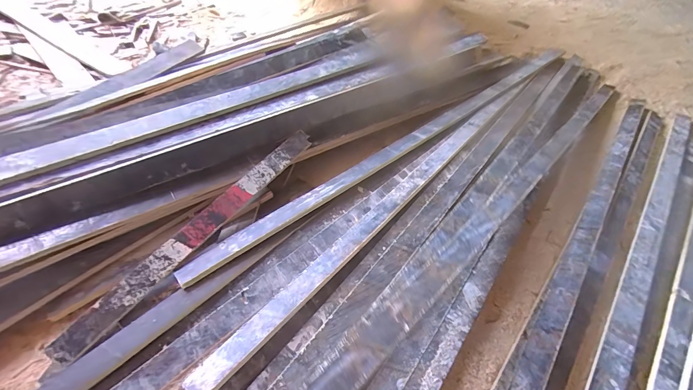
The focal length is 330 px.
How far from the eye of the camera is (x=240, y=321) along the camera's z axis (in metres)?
0.593

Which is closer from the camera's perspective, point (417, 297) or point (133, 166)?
point (417, 297)

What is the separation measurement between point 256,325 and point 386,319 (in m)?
0.238

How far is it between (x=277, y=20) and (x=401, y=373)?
5.091ft

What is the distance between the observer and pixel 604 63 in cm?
149.6

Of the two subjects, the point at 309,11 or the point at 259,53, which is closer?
the point at 259,53

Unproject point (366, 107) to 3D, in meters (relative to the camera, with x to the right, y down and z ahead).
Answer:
(0.058, -0.258, 0.984)

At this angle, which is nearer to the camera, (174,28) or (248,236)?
(248,236)

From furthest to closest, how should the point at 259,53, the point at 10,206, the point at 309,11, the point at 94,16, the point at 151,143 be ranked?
the point at 309,11
the point at 94,16
the point at 259,53
the point at 151,143
the point at 10,206

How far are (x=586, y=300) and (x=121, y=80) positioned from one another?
1302 millimetres

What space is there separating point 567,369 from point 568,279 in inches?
7.23

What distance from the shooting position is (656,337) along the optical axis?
62.7 centimetres

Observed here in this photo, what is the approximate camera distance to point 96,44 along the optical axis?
1283 millimetres

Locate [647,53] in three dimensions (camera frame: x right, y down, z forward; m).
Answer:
(1.414, -0.665, 1.568)

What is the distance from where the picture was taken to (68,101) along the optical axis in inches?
35.11

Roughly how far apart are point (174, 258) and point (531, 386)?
2.233 feet

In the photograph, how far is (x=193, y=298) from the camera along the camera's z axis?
624mm

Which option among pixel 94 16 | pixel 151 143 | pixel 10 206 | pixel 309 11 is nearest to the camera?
pixel 10 206

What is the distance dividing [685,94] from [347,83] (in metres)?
1.391

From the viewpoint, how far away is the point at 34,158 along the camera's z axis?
2.145 ft

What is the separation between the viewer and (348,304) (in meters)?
0.621

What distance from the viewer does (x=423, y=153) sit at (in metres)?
0.943

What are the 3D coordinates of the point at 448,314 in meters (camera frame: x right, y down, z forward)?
(0.201, 0.234, 0.657)
